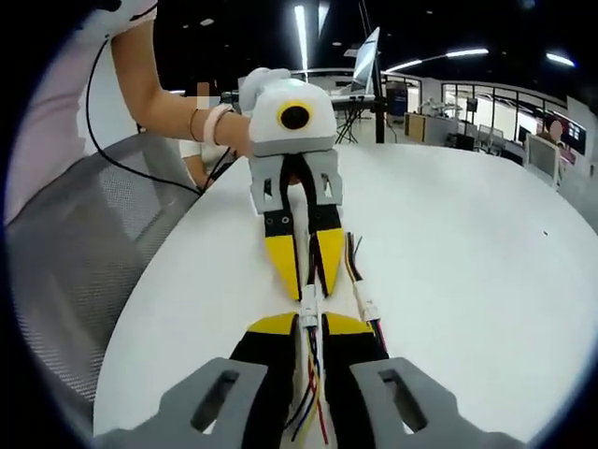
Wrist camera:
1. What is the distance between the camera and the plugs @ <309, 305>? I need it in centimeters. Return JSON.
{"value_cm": 12.7}
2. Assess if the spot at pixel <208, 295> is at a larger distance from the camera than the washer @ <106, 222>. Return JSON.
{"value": null}
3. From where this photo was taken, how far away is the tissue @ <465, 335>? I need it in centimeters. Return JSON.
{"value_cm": null}
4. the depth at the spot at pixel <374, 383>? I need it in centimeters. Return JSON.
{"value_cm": 4.6}
